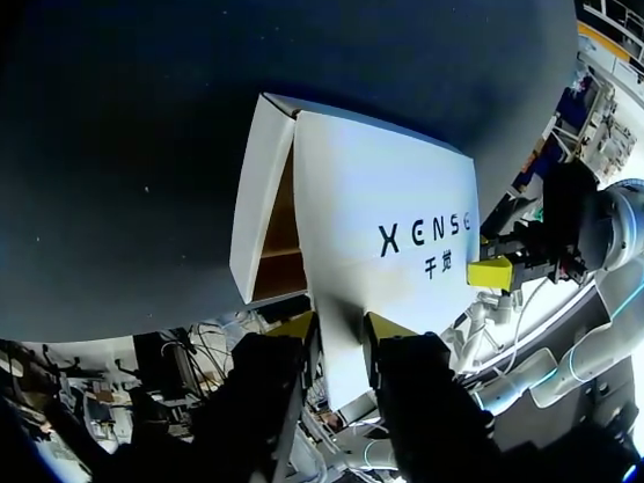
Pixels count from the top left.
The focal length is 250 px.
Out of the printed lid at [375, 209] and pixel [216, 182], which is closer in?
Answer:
printed lid at [375, 209]
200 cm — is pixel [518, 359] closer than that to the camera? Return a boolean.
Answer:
False
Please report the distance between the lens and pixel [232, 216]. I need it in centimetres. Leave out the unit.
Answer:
16.3
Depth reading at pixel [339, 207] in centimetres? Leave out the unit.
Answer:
10.1
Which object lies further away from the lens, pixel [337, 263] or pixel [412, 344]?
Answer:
pixel [337, 263]
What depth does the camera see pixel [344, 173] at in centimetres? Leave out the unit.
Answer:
10.1
